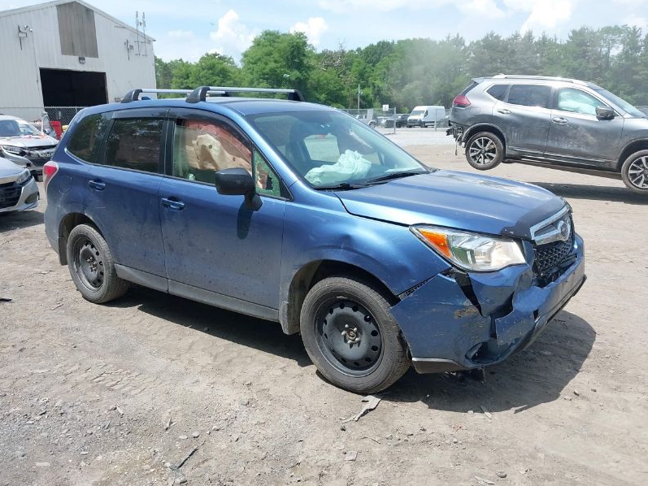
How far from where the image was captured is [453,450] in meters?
3.22

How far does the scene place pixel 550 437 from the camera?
10.9 feet

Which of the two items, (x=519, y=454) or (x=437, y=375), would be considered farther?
(x=437, y=375)

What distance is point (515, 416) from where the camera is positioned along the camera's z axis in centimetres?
355

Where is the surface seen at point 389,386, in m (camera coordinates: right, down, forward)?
(0.42, 0.92, 3.77)

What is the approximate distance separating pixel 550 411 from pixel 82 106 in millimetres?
42487

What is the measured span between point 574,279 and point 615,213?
6510 millimetres

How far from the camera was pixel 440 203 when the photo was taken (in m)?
3.66

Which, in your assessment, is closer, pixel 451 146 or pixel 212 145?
pixel 212 145

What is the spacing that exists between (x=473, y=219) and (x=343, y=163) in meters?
1.26

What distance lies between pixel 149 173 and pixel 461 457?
10.6 feet

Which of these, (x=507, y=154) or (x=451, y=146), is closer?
(x=507, y=154)

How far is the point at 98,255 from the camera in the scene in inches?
212

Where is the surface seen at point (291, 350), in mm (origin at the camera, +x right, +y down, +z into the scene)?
(-256, 847, 4608)

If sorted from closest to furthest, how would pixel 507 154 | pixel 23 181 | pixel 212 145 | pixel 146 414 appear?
pixel 146 414 → pixel 212 145 → pixel 23 181 → pixel 507 154

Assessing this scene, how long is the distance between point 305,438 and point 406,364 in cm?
76

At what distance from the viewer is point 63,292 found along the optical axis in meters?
6.02

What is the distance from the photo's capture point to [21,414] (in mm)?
3674

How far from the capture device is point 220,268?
433cm

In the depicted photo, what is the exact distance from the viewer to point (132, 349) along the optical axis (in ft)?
15.2

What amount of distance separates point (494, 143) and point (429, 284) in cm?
945

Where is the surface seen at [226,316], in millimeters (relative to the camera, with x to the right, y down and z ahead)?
(-892, 673, 5358)

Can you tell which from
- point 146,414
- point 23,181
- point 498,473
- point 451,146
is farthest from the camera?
point 451,146
